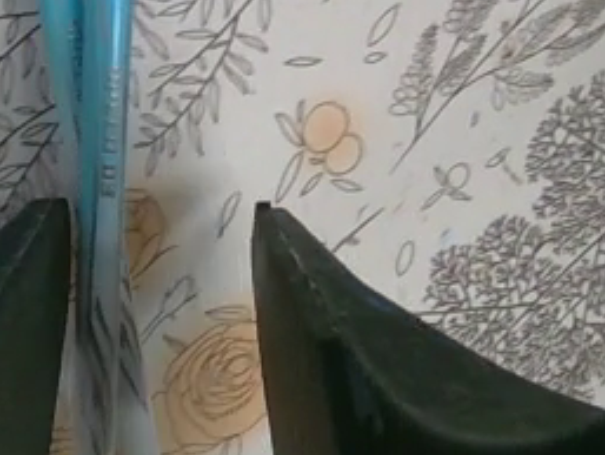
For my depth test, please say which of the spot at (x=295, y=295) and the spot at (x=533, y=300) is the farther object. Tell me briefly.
The spot at (x=533, y=300), by depth.
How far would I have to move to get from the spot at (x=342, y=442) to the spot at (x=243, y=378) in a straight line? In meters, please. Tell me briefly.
Roughly 0.107 metres.
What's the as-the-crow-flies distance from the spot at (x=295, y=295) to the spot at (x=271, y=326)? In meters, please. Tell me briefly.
That's roughly 0.019 metres.
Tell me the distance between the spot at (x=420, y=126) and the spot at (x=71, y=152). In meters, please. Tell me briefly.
0.074 metres or so.
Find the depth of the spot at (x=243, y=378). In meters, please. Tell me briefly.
The spot at (x=243, y=378) sits about 0.185 metres away.
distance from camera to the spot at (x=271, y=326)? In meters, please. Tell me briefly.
I'd say 0.127 metres.
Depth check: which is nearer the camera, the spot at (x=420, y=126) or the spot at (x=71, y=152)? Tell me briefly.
The closer one is the spot at (x=71, y=152).
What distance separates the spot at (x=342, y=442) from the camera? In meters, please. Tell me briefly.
The spot at (x=342, y=442) sits about 0.079 metres away.
